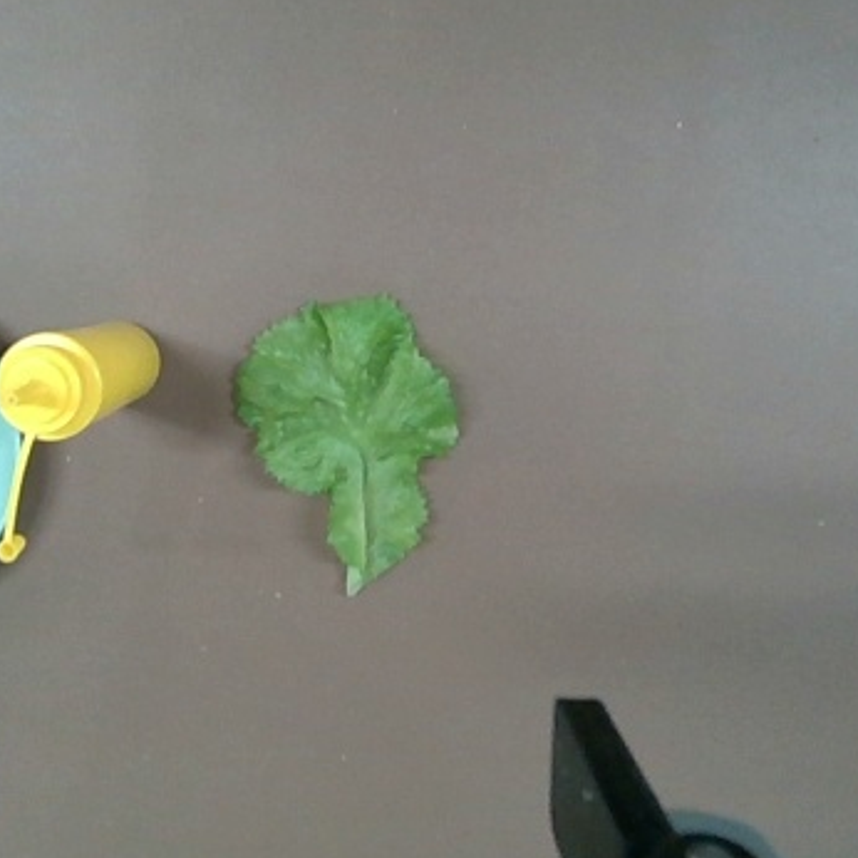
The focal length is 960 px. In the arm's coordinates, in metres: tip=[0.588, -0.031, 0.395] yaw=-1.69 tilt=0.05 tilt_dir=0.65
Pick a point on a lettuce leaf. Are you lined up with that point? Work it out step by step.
Lettuce leaf: at (348, 405)
Spot straight below the gripper: (342, 422)
Offset right in the image ≈ 0.004 m
Offset up in the image ≈ 0.010 m
Image right, in the arm's axes = (cos(yaw), sin(yaw)) = (cos(-1.69), sin(-1.69)) = (-0.119, -0.993)
Image up, in the arm's axes = (-sin(yaw), cos(yaw)) = (0.993, -0.119)
Move = offset right × image right + offset up × image up = 0.004 × (-0.119, -0.993) + 0.010 × (0.993, -0.119) = (0.009, -0.005) m
New position = tip + move = (0.588, -0.031) + (0.009, -0.005) = (0.597, -0.036) m
Distance to move = √(0.009² + (-0.005)²) = 0.010 m
Lined up (within 0.02 m)? 0.010 < 0.02, so yes
